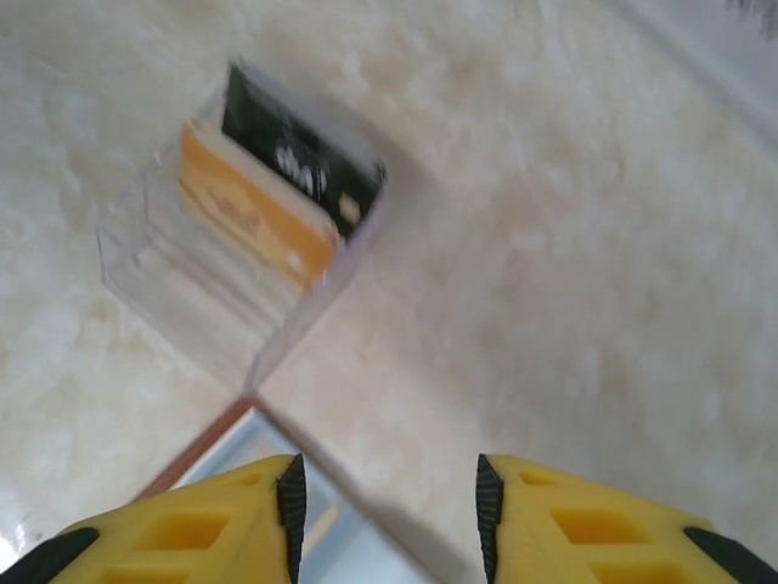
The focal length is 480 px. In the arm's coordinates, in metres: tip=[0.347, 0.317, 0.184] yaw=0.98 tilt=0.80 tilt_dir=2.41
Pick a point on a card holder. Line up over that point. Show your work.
Card holder: pixel (216, 278)
Spot straight below the gripper: (341, 469)
Gap right in the image ≈ -0.074 m
Gap up in the image ≈ 0.103 m
Image right, in the arm's axes = (cos(yaw), sin(yaw)) = (cos(0.98), sin(0.98)) = (0.557, 0.830)
Image up, in the arm's axes = (-sin(yaw), cos(yaw)) = (-0.830, 0.557)
Move = gap right × image right + gap up × image up = -0.074 × (0.557, 0.830) + 0.103 × (-0.830, 0.557) = (-0.127, -0.004) m
Goal = tip + move = (0.347, 0.317) + (-0.127, -0.004) = (0.220, 0.313) m
Length of the move = √((-0.127)² + (-0.004)²) = 0.127 m
Lined up before moving (within 0.02 m)? 0.127 ≥ 0.02, so no
